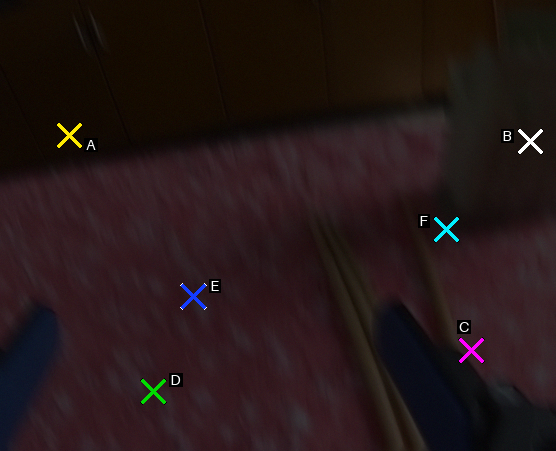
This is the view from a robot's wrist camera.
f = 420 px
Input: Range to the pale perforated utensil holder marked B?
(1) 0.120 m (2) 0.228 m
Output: 2
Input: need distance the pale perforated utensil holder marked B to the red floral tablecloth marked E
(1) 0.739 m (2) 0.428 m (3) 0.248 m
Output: 3
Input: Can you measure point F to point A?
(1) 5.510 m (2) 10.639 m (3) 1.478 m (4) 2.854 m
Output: 3
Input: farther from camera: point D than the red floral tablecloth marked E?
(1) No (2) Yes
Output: 1
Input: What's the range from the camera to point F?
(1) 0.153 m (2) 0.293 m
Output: 2
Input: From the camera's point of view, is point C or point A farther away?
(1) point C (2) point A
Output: 2
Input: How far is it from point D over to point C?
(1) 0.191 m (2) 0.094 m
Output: 1
